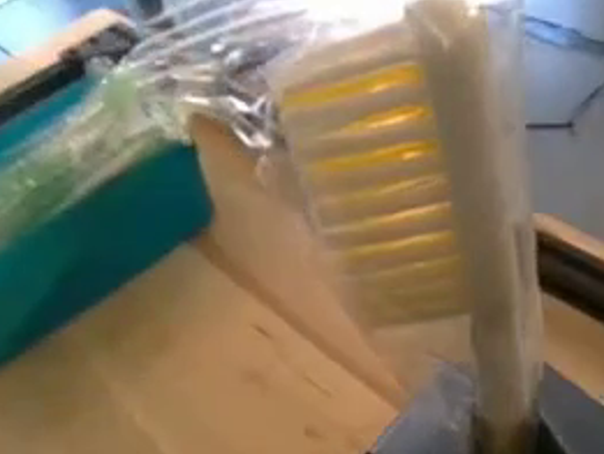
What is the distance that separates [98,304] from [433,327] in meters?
0.408

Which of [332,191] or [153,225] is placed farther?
[153,225]

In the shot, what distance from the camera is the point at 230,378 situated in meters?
0.391

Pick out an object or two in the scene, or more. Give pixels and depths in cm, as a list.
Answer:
- wrapped yellow-bristled toothbrush (426, 191): 7.6 cm

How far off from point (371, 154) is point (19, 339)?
1.351ft

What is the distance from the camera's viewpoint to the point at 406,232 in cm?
7.9

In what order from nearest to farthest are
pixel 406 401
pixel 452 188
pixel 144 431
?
1. pixel 452 188
2. pixel 406 401
3. pixel 144 431

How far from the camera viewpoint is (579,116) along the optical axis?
1846 mm

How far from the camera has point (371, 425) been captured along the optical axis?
34.3cm

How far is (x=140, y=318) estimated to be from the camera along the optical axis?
0.446 meters

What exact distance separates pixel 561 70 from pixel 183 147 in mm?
1788

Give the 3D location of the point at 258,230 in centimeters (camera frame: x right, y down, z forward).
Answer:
(-2.5, 0.2, 47.3)

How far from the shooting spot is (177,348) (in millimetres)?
418

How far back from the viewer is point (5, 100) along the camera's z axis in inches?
26.65

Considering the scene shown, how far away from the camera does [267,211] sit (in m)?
0.484

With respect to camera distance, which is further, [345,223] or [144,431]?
[144,431]

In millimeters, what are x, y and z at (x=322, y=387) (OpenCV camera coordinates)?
(11, 79, 368)

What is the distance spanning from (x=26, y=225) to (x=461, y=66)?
1.290 ft
